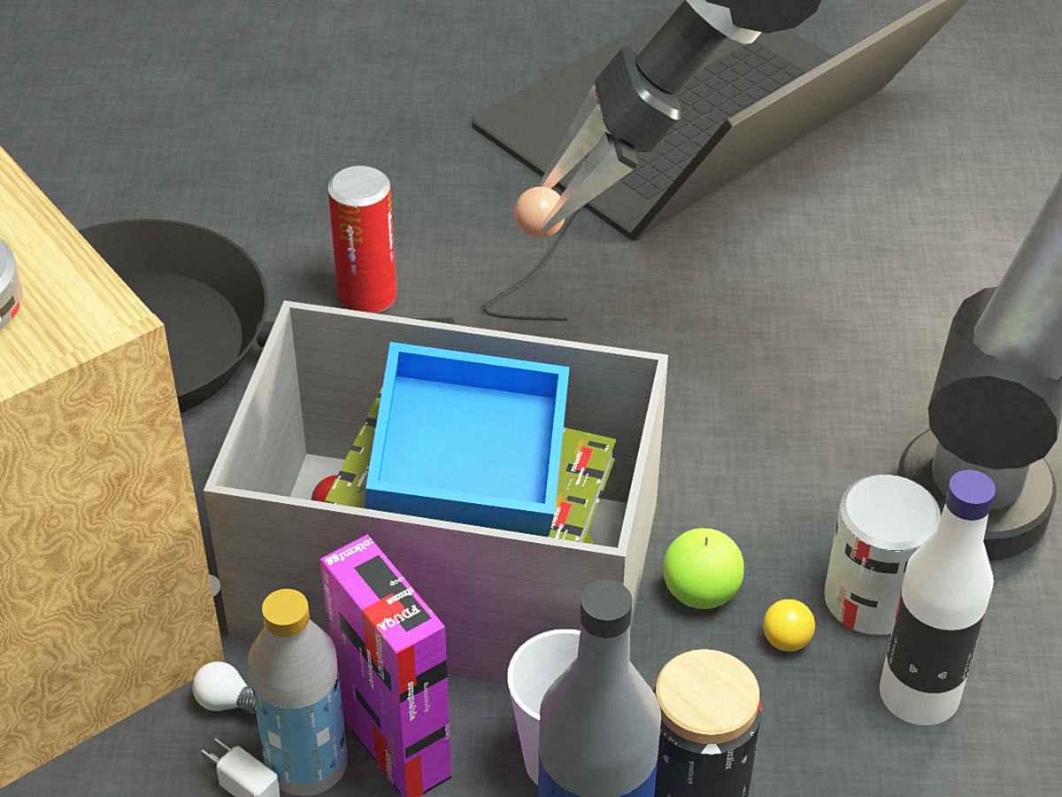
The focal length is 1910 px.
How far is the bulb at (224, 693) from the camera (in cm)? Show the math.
True size: about 3.3 cm
Endpoints: (223, 709), (227, 664)
Apparent size = sqrt((227 - 223)^2 + (709 - 664)^2) = 45 px
Depth = focal length * true size / apparent size = 1910 * 3.3 / 45 = 140.1 cm
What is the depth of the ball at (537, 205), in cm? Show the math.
True size: about 3.8 cm
Endpoints: (534, 188), (543, 237)
Apparent size = sqrt((543 - 534)^2 + (237 - 188)^2) = 50 px
Depth = focal length * true size / apparent size = 1910 * 3.8 / 50 = 145.2 cm
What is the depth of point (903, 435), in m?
1.618
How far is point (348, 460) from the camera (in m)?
1.433
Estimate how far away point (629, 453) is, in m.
1.517
